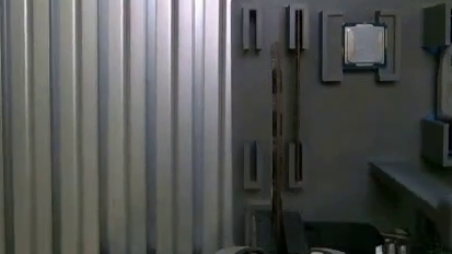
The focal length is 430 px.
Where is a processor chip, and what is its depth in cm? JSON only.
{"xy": [364, 38], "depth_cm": 34.5}
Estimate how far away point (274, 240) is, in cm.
13.2
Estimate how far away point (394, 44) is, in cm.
34.8
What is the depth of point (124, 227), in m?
0.365
